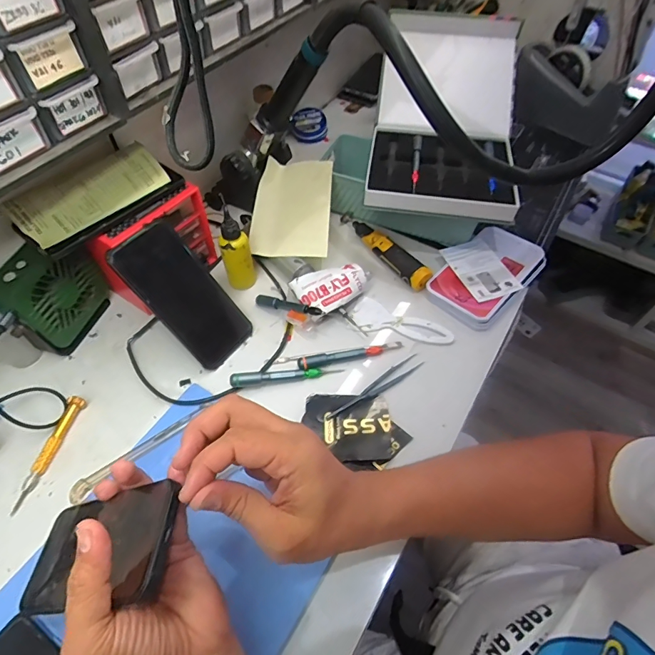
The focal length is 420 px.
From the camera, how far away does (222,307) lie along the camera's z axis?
0.484 metres

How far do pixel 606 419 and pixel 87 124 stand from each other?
1.558 meters

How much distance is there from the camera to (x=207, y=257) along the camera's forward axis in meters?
0.567

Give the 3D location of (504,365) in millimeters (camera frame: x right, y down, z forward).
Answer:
(568, 123, 1353)

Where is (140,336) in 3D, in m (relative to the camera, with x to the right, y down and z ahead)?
(-0.223, 0.011, 0.501)

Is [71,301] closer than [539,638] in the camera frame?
No

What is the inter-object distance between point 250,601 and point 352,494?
6.10 inches

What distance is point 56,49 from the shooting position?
0.975 feet

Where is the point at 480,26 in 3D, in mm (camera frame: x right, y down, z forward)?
(231, -454, 634)

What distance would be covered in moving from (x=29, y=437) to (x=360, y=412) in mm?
343

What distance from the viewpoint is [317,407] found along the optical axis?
0.451 meters

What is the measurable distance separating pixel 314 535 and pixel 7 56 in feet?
1.208

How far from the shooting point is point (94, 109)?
0.338 m

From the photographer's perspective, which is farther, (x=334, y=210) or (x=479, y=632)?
(x=334, y=210)

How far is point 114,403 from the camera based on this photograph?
45.7 centimetres

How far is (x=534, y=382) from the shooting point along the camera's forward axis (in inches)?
53.17

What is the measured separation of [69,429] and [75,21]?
36.3 cm

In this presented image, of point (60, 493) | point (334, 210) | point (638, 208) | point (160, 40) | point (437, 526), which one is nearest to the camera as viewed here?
point (437, 526)

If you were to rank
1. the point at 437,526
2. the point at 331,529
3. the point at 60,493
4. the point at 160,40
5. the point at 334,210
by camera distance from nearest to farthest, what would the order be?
the point at 331,529
the point at 437,526
the point at 160,40
the point at 60,493
the point at 334,210

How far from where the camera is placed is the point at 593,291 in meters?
1.455

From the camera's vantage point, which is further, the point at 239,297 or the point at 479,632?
the point at 239,297

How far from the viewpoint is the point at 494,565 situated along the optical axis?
504 millimetres

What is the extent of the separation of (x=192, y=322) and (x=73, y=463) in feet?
0.594
